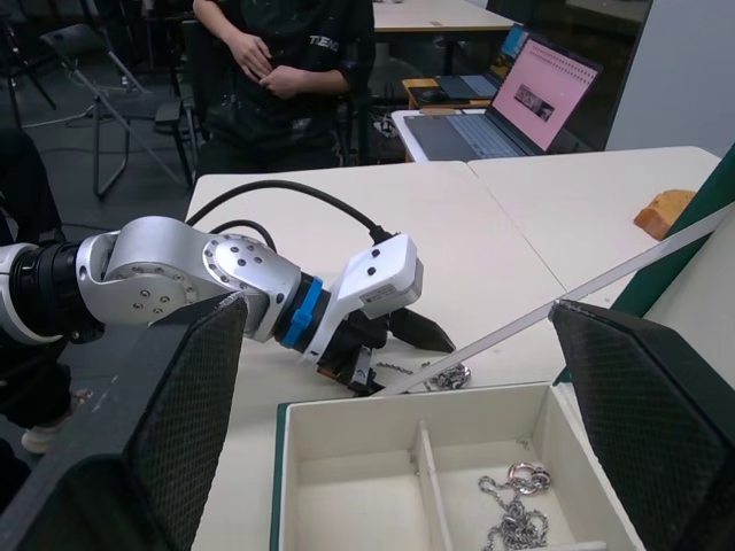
Prompt: please estimate depth for the person at (286,57)
A) 0.614 metres B) 1.198 metres
Response: B

Prompt: Distance from camera to the laptop at (540,96) minus distance to the spot at pixel (163,441): what is it?
A) 0.393 metres B) 0.973 metres C) 0.618 metres
Response: B

Prompt: How far does the laptop at (540,96) sit from the person at (286,57)?
A) 0.660 metres B) 1.321 metres C) 0.329 metres
Response: A

Prompt: Please tell me whether the spot at pixel (451,513) or the spot at pixel (107,404) is farther from the camera.
A) the spot at pixel (107,404) B) the spot at pixel (451,513)
Response: B

